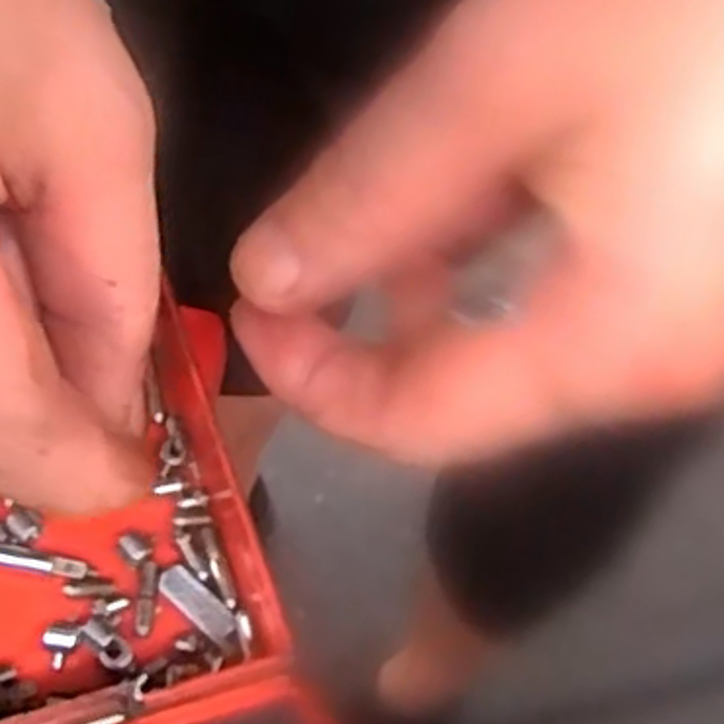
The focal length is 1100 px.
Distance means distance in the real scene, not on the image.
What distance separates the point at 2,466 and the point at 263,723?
0.194 ft

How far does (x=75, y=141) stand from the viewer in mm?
176

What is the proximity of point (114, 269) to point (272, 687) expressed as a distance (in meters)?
0.076

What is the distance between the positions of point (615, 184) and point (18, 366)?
0.309ft

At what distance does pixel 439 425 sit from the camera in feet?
0.631

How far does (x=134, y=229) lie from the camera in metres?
0.191

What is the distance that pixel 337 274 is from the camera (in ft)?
0.659

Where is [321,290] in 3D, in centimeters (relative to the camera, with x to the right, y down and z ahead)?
(-0.8, -1.3, 20.3)

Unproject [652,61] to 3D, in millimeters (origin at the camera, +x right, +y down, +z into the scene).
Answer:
(44, -46, 170)

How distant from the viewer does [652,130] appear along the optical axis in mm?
169

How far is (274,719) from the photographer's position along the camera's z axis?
180 mm

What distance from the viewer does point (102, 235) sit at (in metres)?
0.186

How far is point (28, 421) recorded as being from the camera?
164 millimetres

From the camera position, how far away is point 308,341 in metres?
0.212

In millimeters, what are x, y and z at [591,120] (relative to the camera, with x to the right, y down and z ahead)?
(35, -38, 174)
